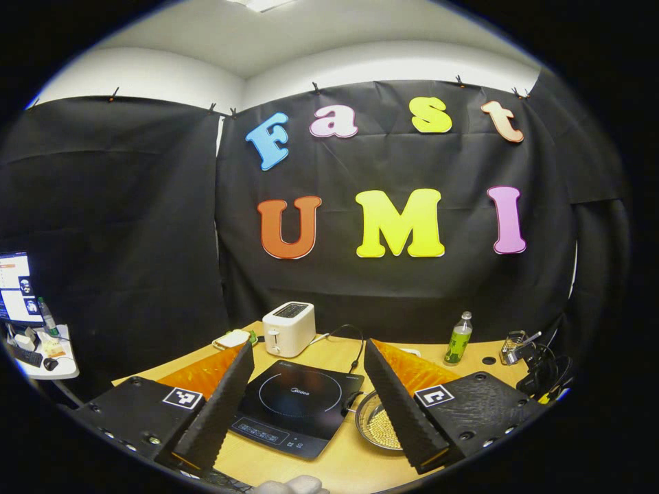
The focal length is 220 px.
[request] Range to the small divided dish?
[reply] No small divided dish visible.
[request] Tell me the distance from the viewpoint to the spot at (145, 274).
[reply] 708 millimeters.
